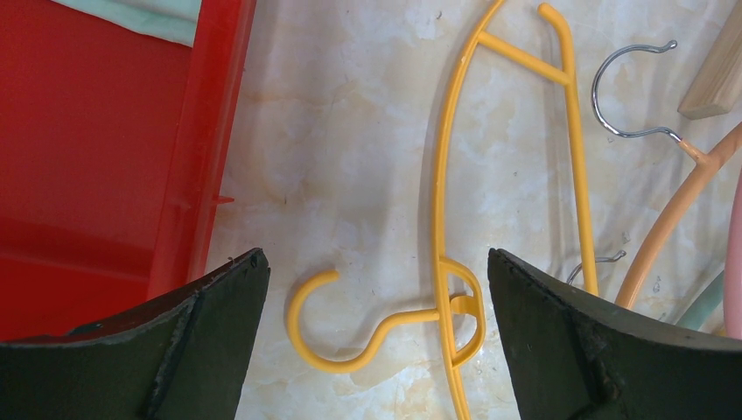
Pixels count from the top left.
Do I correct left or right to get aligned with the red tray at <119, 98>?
Left.
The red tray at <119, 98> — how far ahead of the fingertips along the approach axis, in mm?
98 millimeters.
